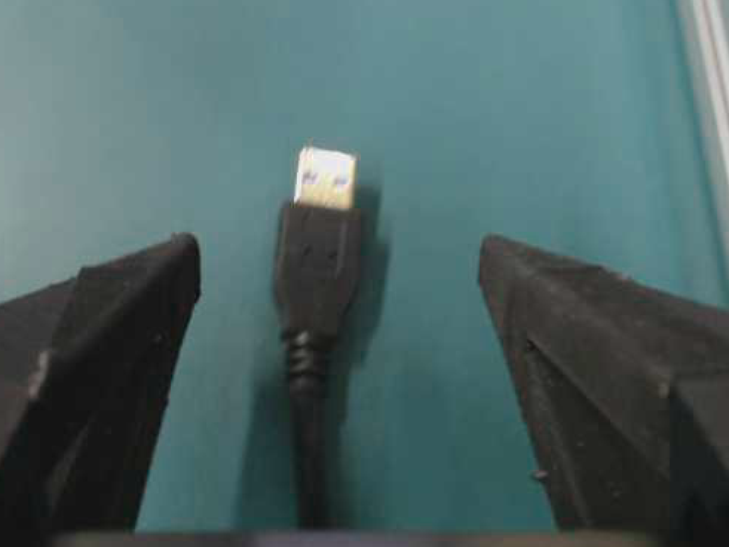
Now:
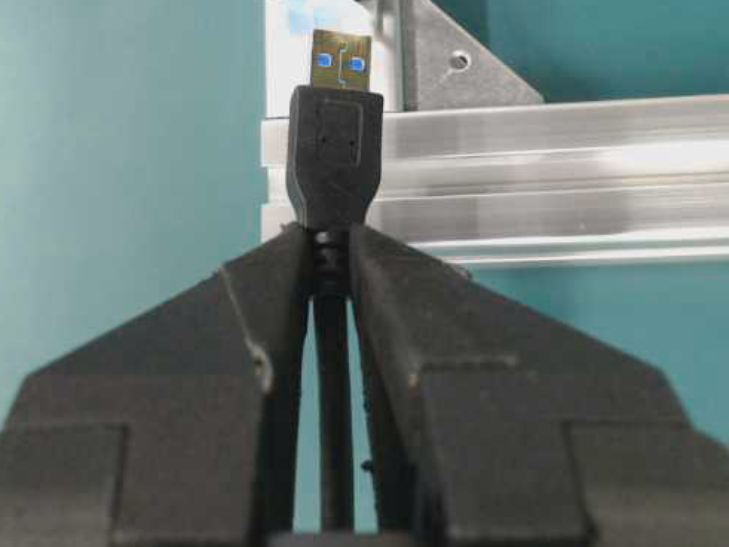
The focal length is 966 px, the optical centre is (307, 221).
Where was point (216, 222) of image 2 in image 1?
out of view
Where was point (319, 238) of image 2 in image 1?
moved
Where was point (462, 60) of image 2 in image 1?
out of view
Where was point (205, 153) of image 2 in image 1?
out of view
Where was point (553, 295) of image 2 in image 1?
out of view
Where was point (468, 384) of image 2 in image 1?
on the gripper
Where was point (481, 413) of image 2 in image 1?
on the gripper
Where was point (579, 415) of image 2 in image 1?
on the gripper
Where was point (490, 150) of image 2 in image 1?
out of view
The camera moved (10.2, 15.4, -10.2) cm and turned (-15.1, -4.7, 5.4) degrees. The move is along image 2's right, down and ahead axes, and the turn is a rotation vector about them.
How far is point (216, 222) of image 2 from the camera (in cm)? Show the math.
Match in image 1: out of view, so can't triangulate
Depth by eye ≈ 23.0 cm
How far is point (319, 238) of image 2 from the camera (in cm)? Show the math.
Match in image 1: it moved, so can't triangulate
Depth by eye ≈ 16.1 cm
